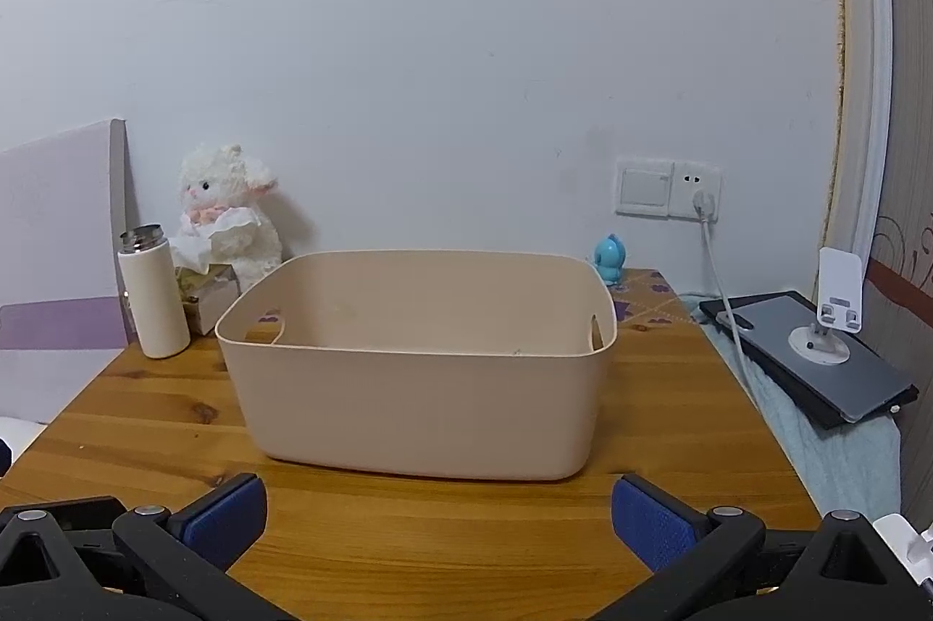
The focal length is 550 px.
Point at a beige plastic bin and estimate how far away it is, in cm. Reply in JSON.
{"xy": [427, 363], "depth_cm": 34.3}
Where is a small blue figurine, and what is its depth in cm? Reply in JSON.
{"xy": [616, 255], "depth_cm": 72.4}
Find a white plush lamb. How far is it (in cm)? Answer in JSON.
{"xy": [226, 226], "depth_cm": 68.6}
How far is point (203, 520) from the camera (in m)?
0.10
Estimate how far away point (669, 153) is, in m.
0.73
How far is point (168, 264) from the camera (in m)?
0.57
